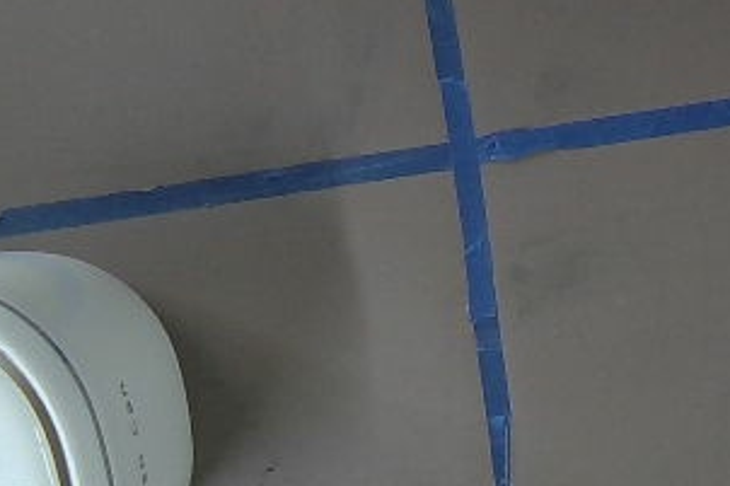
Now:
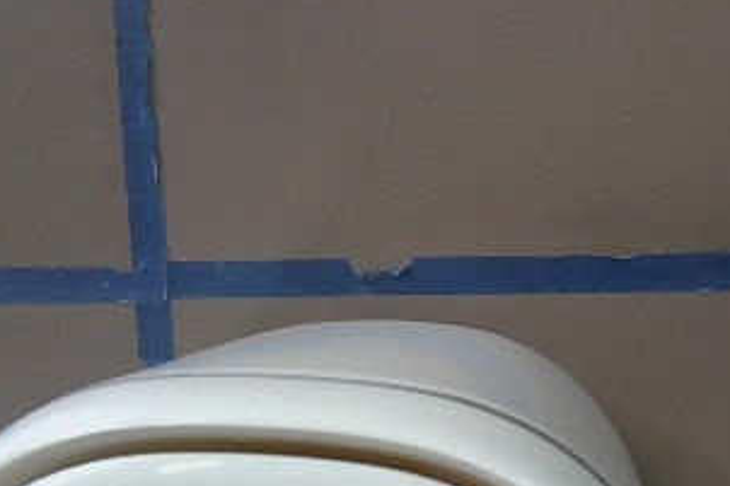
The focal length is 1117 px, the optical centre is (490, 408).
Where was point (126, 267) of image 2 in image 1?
out of view
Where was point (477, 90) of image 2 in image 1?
[21, 88]
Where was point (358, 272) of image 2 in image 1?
out of view
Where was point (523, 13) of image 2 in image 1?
[41, 31]
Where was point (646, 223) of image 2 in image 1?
[156, 164]
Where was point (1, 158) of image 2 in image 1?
out of view
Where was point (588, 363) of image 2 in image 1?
[138, 267]
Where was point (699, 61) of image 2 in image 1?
[168, 49]
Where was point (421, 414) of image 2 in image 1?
out of view
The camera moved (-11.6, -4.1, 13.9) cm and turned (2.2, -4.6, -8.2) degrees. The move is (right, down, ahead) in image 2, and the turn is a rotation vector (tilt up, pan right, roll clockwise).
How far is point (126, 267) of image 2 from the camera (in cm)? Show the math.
Same point in image 1: out of view, so can't triangulate
Depth by eye ≈ 29.4 cm
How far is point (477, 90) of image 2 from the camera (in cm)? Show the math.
Same point in image 1: (21, 88)
Lens distortion: small
With the camera's turn undone = (21, 88) rotated by (-2.2, 4.6, 8.2) degrees = (172, 87)
Parallax in x = 172 − 477 = -305 px
Pixels from centre = 172 − 490 = -318 px
Depth = (focal length × move right − pixels from centre × move ahead) / parallax = (1117 × (-11.6) − (-318) × 13.9) / (-305) = (-12957.2 − (-4420.2)) / (-305) = -8537 / (-305) = 28.0 cm
